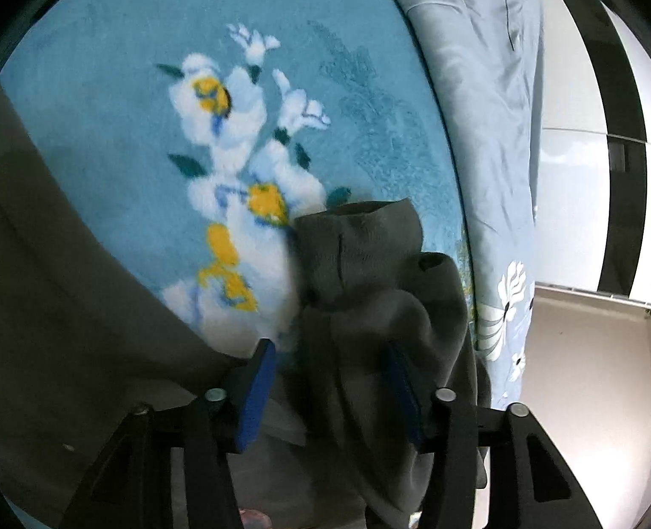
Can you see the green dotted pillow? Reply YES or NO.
NO.
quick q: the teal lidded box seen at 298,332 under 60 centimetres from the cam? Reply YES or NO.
Not in view.
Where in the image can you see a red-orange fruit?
No red-orange fruit visible.
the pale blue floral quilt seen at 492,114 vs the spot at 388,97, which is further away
The pale blue floral quilt seen at 492,114.
